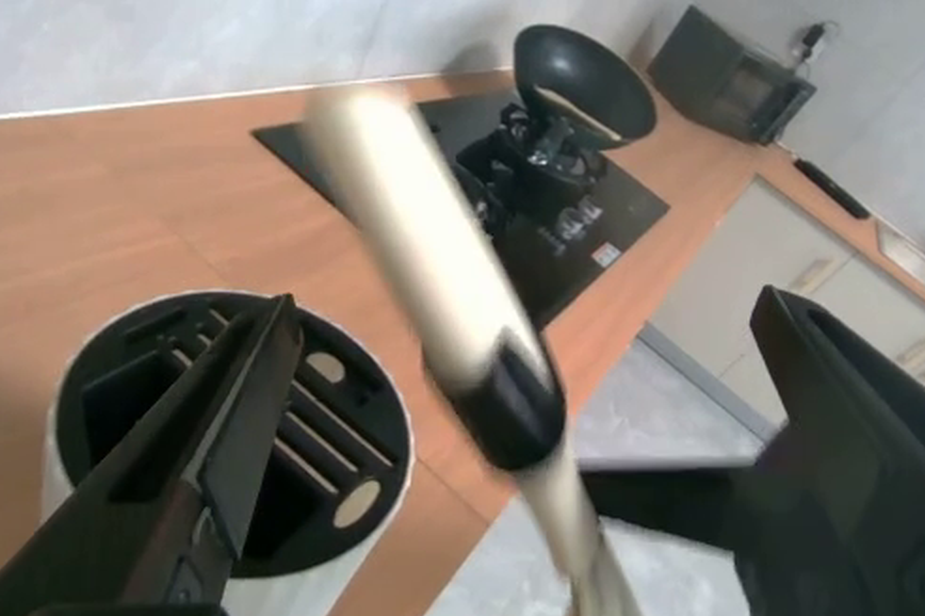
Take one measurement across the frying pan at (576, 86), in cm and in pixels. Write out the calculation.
True span ~ 27.3 cm
Edges: (514, 43), (646, 134)
Span in pixels = sqrt((646 - 514)**2 + (134 - 43)**2) = 160 px
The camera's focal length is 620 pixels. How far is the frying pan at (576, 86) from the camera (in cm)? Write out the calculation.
Depth = focal length * true span / span in pixels = 620 * 27.3 / 160 = 105.8 cm
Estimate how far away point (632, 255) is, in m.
0.977
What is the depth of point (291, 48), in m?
0.793
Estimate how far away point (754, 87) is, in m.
1.685
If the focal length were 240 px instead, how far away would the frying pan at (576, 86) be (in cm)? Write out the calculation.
Depth = focal length * true span / span in pixels = 240 * 27.3 / 160 = 41.0 cm
